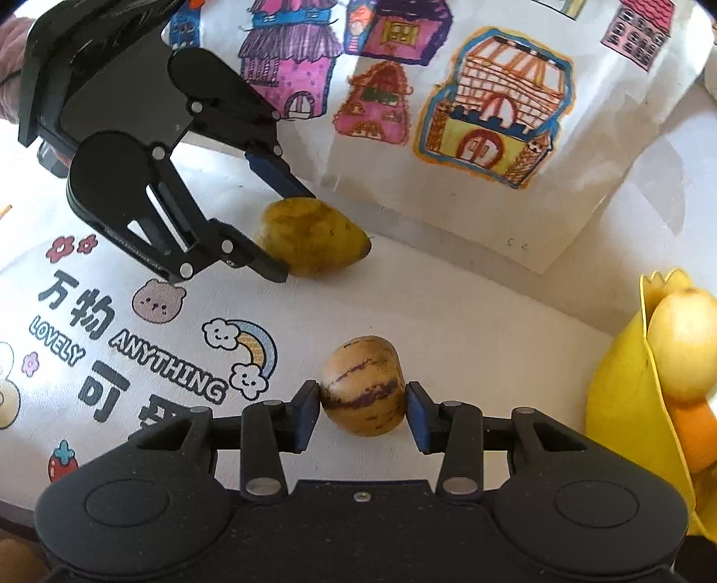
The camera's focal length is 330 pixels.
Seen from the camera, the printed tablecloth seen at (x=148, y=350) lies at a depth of 0.175m.
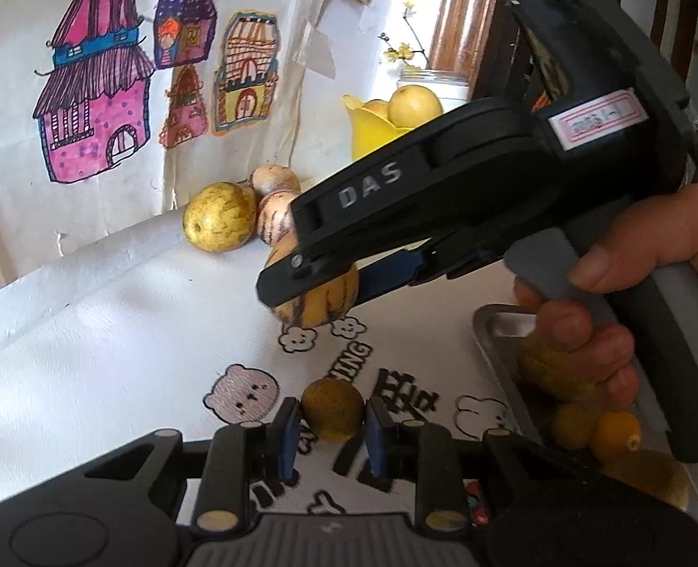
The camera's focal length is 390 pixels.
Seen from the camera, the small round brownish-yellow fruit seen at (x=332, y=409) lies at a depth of 0.135m.
